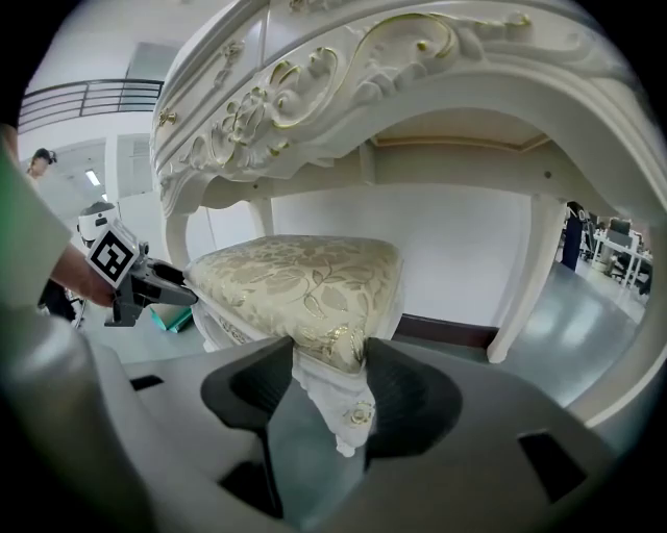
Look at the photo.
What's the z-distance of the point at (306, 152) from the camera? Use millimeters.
About 90 mm.
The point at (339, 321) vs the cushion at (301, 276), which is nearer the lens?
The point at (339, 321) is nearer the lens.
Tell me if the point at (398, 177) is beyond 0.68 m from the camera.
No.
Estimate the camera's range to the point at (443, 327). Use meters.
Around 0.469 m.
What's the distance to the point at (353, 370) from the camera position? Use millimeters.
That's 84 mm.
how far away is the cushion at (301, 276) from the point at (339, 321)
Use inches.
Estimated: 1.9 in.
